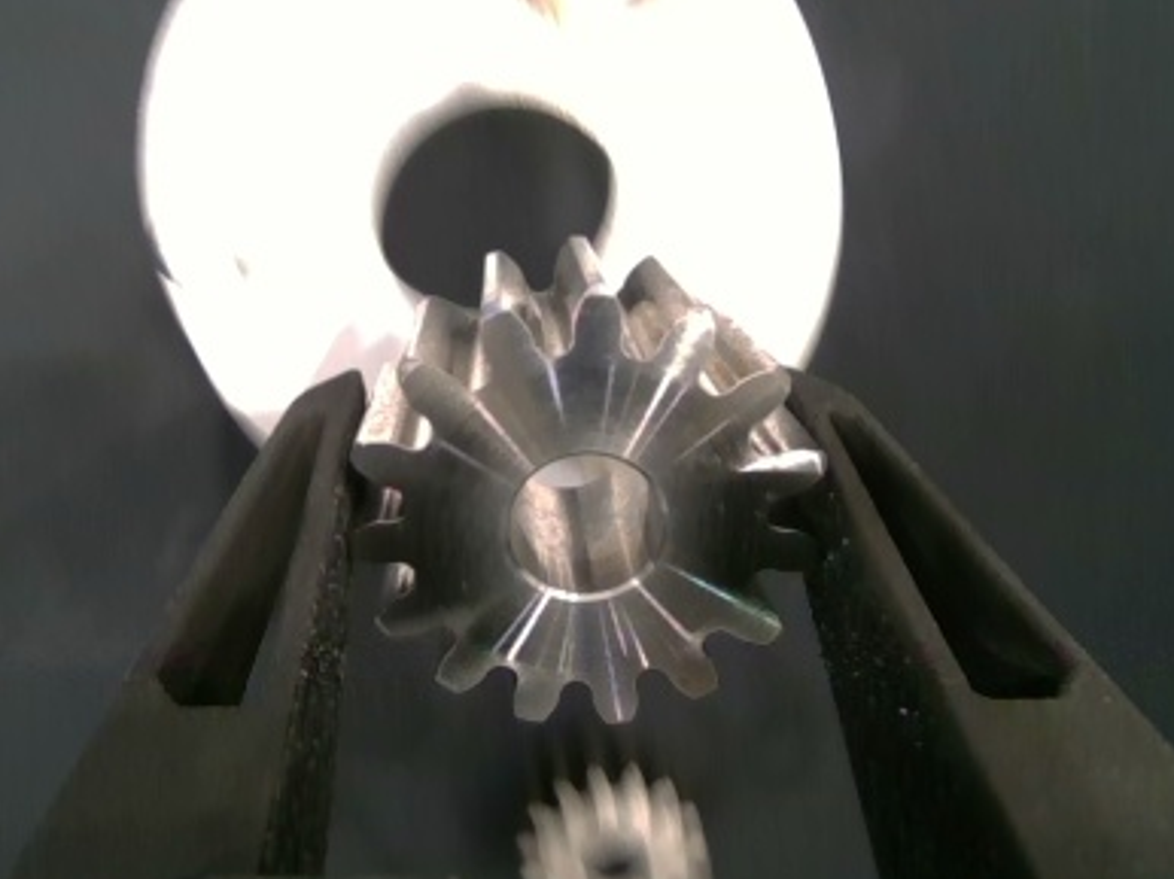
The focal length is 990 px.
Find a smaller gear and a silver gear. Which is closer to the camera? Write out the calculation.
Smaller gear: pixel (615, 847), depth ≈ 21.8 cm
Silver gear: pixel (579, 445), depth ≈ 10.0 cm
Depths: 10.0 < 21.8
Answer: silver gear
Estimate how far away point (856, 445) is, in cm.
10.3
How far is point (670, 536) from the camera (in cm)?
10.4
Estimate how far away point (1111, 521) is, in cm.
22.3
